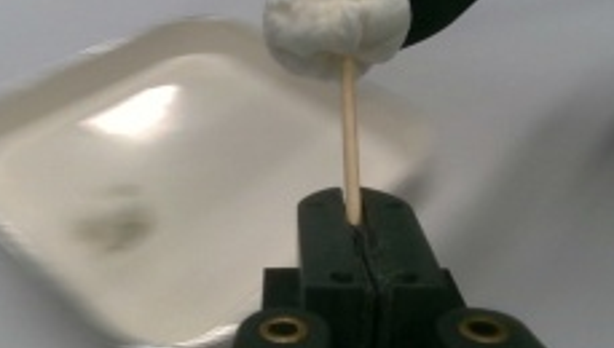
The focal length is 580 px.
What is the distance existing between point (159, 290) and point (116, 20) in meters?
0.191

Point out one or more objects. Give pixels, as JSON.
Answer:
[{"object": "wooden skewer", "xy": [349, 143]}]

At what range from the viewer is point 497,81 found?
0.304 m

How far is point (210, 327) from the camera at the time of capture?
183mm

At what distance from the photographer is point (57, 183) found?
0.741 feet

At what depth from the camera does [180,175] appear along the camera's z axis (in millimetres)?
234

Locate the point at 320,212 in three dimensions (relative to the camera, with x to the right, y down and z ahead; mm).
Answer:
(2, 7, 99)

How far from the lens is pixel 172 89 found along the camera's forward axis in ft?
0.907

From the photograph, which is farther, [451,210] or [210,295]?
[451,210]

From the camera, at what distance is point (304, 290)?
7.7 centimetres

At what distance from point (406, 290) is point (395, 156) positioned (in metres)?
0.176

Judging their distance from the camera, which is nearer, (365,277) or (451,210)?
(365,277)

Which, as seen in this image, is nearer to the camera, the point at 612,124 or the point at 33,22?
the point at 612,124

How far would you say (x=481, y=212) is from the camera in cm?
23.2

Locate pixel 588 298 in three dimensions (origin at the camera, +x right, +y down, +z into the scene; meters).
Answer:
(0.099, 0.044, 0.204)

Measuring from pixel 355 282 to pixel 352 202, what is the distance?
0.081 ft

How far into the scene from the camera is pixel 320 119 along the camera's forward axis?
266 millimetres
